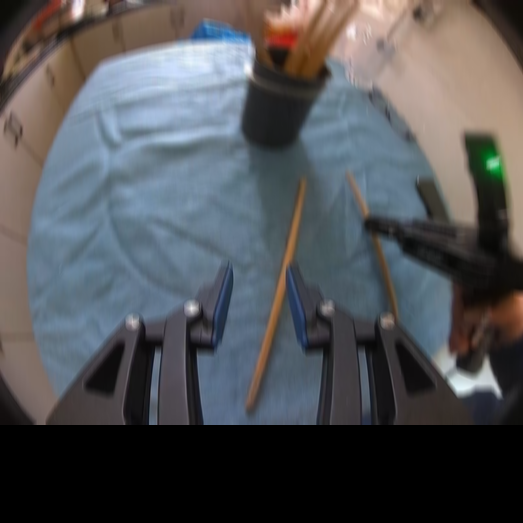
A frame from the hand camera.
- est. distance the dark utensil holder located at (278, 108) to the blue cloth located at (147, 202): 15.3 cm
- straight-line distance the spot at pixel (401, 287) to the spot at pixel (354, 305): 8.0 cm
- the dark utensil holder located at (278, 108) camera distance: 16.8 cm
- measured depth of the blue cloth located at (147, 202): 17.2 cm
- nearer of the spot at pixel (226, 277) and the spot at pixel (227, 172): the spot at pixel (226, 277)
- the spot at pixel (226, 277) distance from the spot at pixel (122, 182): 15.8 cm
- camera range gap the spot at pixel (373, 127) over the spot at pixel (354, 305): 11.8 cm
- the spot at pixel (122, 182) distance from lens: 17.3 cm
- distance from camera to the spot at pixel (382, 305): 18.0 cm
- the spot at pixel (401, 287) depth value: 19.3 cm
